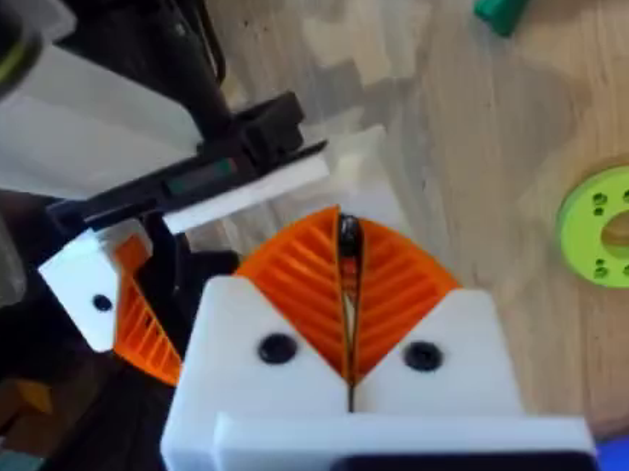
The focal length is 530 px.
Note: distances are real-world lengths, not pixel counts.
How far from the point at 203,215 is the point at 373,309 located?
79 mm

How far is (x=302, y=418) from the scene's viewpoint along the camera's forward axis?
12.0 cm

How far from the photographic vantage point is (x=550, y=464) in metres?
0.103

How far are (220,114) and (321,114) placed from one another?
18.1 centimetres

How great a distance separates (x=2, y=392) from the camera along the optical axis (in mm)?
1611

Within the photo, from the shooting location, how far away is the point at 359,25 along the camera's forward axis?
35.3 cm

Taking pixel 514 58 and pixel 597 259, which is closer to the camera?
pixel 514 58

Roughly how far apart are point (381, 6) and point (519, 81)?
0.342 ft

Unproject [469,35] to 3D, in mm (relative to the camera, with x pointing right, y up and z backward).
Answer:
(101, 131, -339)

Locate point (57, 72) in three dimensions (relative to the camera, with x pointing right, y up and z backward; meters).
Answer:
(-0.069, 0.044, -0.144)

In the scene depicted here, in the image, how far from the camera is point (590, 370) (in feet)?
1.408

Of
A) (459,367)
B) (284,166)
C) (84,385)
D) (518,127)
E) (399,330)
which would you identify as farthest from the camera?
(84,385)

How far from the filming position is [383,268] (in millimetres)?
175

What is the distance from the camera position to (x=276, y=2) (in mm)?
359

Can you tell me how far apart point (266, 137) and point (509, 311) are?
0.991 ft

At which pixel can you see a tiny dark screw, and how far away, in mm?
(350, 239), 186 mm

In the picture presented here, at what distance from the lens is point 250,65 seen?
0.383 m

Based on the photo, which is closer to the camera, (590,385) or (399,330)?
(399,330)
